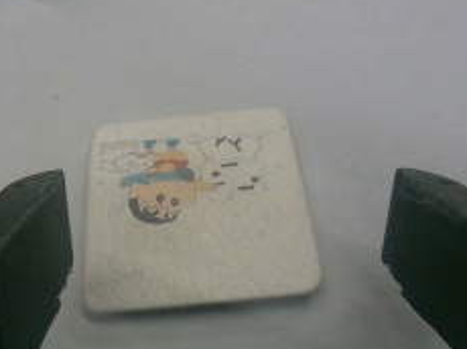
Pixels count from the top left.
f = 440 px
The estimated width of the small white printed card seen at (202, 232) is six centimetres.
Relative to the camera, the small white printed card seen at (202, 232) sits at a depth of eleven centimetres.
